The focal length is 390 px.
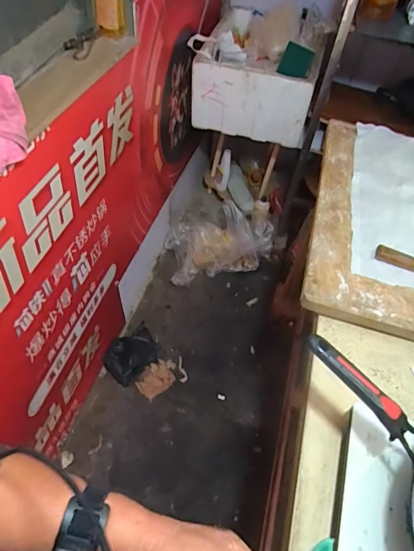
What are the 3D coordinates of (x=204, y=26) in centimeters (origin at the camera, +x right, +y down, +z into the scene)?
(-1.2, -104.6, 164.1)

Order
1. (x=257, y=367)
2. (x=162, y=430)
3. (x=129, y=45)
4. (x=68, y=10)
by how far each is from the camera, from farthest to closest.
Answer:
(x=257, y=367) → (x=162, y=430) → (x=129, y=45) → (x=68, y=10)

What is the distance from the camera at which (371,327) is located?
756 mm

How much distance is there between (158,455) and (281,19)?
5.510ft

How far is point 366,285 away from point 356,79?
1422 millimetres

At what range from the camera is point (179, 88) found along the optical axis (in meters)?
1.554

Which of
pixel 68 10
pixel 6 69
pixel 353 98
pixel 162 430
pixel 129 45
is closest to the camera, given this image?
pixel 6 69

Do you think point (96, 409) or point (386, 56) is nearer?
point (96, 409)

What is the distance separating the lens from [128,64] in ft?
3.478

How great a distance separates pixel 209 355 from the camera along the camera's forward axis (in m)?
1.552

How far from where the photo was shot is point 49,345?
40.30 inches

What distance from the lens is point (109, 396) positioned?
1.411 metres

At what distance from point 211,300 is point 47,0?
1156 mm

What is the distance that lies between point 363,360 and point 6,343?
73.0 centimetres

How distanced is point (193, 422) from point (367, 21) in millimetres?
1529

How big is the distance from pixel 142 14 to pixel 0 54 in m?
0.469

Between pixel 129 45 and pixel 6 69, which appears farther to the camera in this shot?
pixel 129 45

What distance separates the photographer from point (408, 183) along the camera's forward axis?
1.004 meters

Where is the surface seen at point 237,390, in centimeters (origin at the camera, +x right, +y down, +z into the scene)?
(11.7, 43.7, 148.0)

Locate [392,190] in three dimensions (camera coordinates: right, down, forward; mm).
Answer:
(467, -214, 986)

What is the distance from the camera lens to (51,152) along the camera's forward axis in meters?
0.819

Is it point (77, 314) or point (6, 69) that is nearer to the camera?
point (6, 69)

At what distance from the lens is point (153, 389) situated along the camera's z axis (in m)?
1.444
